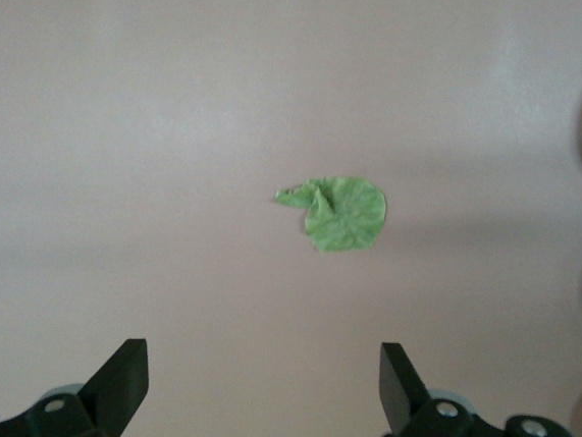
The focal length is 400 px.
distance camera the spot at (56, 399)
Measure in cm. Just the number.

10.9

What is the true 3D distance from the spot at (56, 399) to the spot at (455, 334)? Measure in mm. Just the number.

553

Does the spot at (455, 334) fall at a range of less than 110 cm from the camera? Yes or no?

Yes

